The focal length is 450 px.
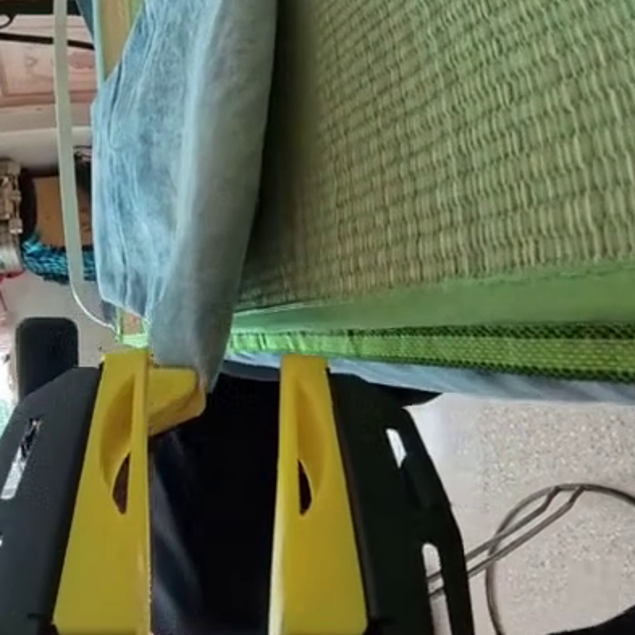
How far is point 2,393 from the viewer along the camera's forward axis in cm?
298.2

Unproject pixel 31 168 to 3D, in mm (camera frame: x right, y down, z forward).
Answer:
(-1765, -1003, 2441)

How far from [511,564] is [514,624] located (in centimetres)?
16.4

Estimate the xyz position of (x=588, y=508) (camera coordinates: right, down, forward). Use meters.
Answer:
(0.541, 0.341, 0.764)

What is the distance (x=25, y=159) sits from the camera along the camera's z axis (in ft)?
7.553

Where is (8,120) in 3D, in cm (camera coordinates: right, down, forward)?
(-156.6, -110.7, 192.8)

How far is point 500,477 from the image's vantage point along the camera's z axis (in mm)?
929

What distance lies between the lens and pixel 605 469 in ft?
2.444

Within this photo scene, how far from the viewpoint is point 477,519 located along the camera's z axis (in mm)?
981

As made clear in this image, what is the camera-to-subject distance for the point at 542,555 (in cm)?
83.9

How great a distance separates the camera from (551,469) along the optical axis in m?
0.828

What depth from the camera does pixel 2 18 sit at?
1066 millimetres

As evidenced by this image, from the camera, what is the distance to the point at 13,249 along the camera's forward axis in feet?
7.444
